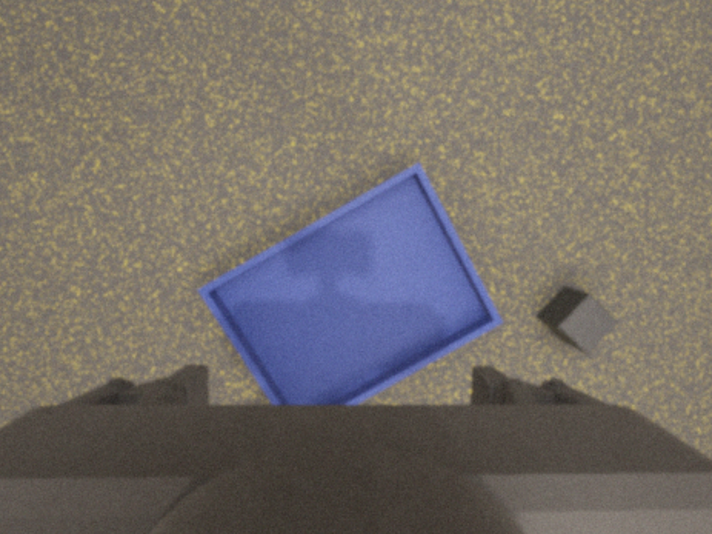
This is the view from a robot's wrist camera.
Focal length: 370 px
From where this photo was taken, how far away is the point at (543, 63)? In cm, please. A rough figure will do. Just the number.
30
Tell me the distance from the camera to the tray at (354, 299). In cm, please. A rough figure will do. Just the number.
32
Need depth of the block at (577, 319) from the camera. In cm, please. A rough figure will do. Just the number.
29
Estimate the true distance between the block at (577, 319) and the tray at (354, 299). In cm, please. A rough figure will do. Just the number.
18
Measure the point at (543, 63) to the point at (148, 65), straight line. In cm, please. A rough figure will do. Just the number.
31
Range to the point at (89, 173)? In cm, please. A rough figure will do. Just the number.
30
